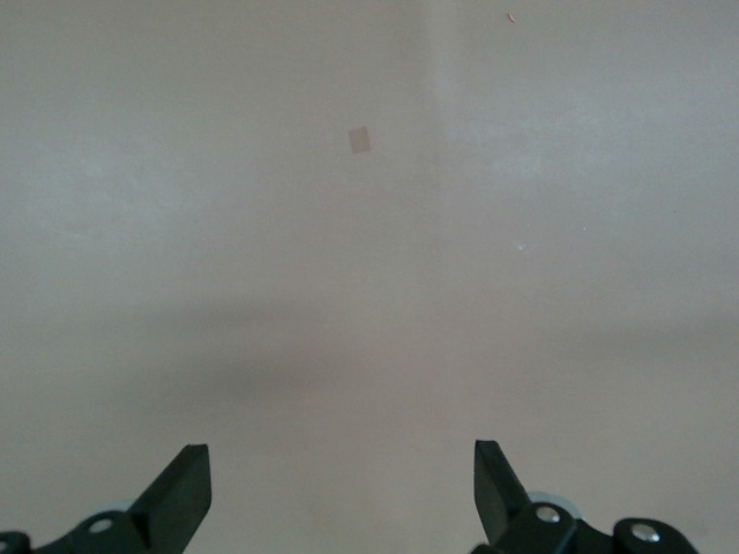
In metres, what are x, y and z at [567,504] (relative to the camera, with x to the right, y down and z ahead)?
(0.272, 0.312, 0.621)

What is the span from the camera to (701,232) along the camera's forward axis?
1.848ft

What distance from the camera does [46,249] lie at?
23.15 inches

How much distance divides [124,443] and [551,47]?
2.523 feet

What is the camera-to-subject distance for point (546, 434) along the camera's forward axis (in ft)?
2.002

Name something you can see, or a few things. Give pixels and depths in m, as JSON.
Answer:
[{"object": "table", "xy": [340, 461], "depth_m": 0.624}]

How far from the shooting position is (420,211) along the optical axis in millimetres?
569

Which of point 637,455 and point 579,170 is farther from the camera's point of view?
point 637,455

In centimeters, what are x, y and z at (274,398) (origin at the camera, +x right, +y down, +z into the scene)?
(-13.5, 16.0, 61.3)

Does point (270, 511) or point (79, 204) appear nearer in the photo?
point (79, 204)

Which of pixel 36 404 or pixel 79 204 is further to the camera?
pixel 36 404

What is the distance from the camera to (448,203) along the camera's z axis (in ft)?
1.857

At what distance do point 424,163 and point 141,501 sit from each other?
50.4 cm

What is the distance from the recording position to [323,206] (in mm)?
571

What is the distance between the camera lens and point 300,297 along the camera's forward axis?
590mm

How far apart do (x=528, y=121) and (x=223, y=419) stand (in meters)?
0.561

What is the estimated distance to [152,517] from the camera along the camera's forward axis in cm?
11.4

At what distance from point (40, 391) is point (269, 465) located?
13.18 inches
